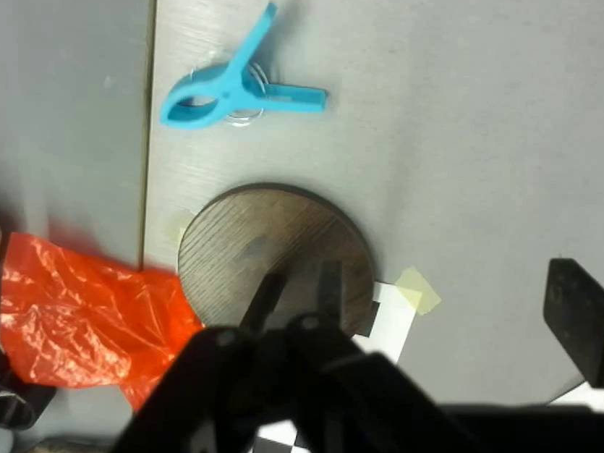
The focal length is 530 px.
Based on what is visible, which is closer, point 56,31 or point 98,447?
point 56,31

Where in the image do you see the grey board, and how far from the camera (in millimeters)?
[45,123], 452 millimeters

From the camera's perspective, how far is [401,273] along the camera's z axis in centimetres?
44.9

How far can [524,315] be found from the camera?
0.443 meters

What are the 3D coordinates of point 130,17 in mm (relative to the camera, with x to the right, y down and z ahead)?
(-125, -154, 399)

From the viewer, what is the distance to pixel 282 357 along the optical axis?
11.8 cm

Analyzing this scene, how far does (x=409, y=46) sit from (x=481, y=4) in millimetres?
54

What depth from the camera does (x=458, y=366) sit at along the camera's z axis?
1.582 feet

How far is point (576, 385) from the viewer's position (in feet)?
1.532

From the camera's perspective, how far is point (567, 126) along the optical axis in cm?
36.8

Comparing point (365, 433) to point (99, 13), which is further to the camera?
point (99, 13)

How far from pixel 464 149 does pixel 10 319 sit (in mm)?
440

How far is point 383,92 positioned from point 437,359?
9.84 inches

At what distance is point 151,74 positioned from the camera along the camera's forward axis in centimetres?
41.6

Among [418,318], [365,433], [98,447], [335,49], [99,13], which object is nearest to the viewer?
[365,433]

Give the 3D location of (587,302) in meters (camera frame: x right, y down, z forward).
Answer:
(0.073, 0.020, 0.131)

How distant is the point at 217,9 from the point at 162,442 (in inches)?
13.90

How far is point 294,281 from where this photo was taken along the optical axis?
0.458 metres
